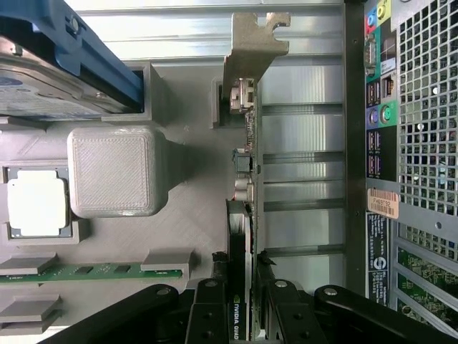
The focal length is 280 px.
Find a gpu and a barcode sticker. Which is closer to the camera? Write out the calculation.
Gpu: pixel (242, 229), depth ~ 13.9 cm
Barcode sticker: pixel (382, 204), depth ~ 20.0 cm
Depths: 13.9 < 20.0
Answer: gpu
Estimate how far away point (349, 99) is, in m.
0.22
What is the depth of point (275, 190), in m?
0.24
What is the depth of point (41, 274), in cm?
20.8
